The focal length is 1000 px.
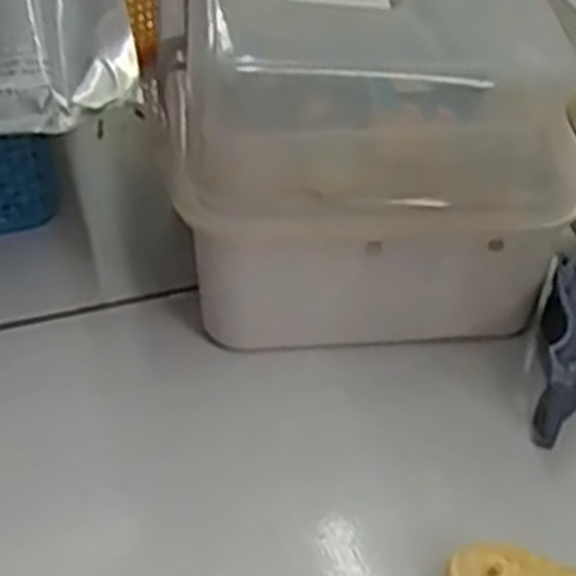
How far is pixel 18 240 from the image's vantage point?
0.452 m

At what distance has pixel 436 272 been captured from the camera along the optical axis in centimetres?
38.3

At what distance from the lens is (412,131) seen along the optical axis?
14.06 inches

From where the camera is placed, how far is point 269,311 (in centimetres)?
39.5

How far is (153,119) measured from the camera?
52.0cm

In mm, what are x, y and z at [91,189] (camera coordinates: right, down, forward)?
(-89, -46, 466)

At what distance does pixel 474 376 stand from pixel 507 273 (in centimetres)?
4.7

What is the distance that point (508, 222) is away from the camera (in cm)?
36.7

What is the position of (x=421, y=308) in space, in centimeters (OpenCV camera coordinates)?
(5.3, 0.8, 39.7)

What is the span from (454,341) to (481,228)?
6.2 centimetres

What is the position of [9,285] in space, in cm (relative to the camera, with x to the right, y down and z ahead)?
(-11.3, -0.2, 42.7)

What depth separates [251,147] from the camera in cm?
35.9

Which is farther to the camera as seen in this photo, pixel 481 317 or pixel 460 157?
pixel 481 317

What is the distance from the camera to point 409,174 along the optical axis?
0.361 metres

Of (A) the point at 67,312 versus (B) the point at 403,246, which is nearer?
(B) the point at 403,246

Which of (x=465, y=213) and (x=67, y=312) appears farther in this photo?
(x=67, y=312)

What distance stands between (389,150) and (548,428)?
0.121 metres

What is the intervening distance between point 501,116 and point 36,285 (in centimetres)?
20.2

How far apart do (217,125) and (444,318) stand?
0.119 m

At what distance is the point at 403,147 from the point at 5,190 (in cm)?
18.1

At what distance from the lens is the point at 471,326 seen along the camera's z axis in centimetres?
40.7
